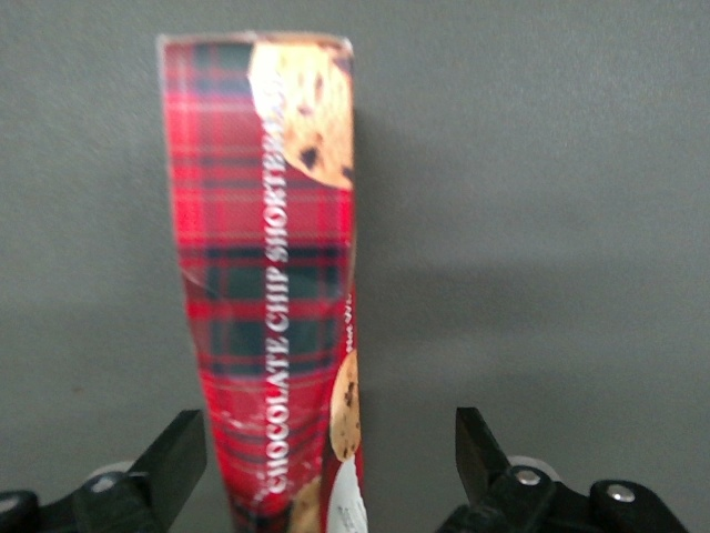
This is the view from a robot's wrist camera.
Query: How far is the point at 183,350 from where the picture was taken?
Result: About 17.6 centimetres from the camera.
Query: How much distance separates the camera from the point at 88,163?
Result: It's about 15.8 centimetres away.
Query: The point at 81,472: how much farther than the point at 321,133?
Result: 9.5 centimetres more distance.
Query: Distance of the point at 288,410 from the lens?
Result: Looks like 9.5 centimetres.
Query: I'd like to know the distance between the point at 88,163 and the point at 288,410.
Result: Around 12.7 centimetres, point to point.
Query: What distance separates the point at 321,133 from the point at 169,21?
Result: Close to 10.9 centimetres.
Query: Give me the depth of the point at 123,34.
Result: Approximately 15.1 centimetres.
